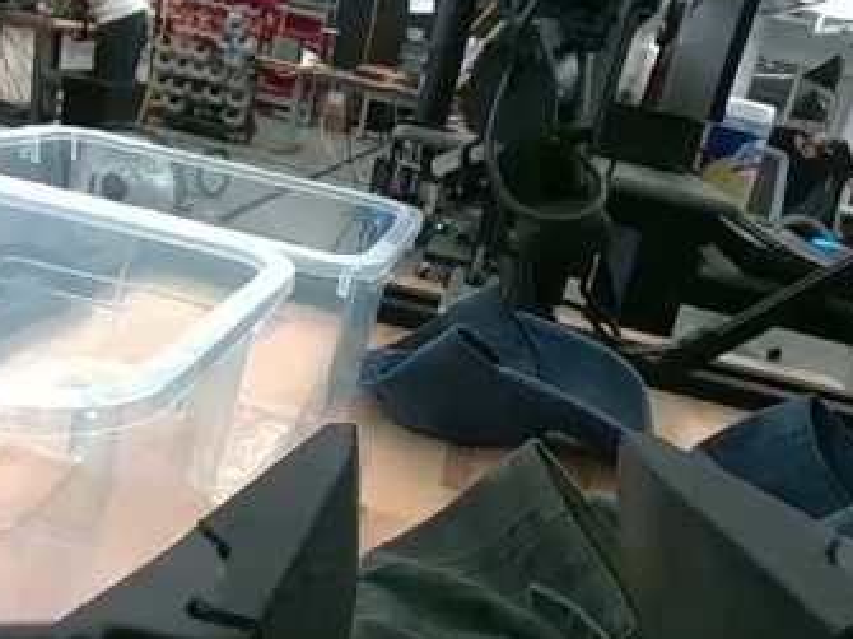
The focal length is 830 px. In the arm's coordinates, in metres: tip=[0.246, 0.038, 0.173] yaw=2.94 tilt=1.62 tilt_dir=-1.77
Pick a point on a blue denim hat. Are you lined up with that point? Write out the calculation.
Blue denim hat: pixel (495, 378)
Where the gripper would land if lowered vertically: below the image
Offset right in the image ≈ 0.062 m
Offset up in the image ≈ 0.394 m
Image right, in the arm's axes = (cos(yaw), sin(yaw)) = (cos(2.94), sin(2.94)) = (-0.980, 0.200)
Image up, in the arm's axes = (-sin(yaw), cos(yaw)) = (-0.200, -0.980)
Move = offset right × image right + offset up × image up = 0.062 × (-0.980, 0.200) + 0.394 × (-0.200, -0.980) = (-0.140, -0.374) m
Goal = tip + move = (0.246, 0.038) + (-0.140, -0.374) = (0.106, -0.336) m
Length of the move = √((-0.140)² + (-0.374)²) = 0.399 m
Lined up (within 0.02 m)? 0.399 ≥ 0.02, so no
